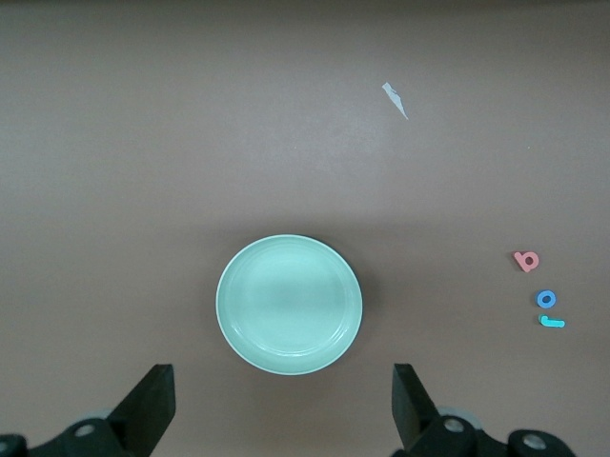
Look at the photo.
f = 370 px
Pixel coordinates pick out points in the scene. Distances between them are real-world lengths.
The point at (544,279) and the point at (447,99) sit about 11.0 inches from each other.
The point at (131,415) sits 4.5 inches from the camera.
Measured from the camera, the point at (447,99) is 18.7 inches away.
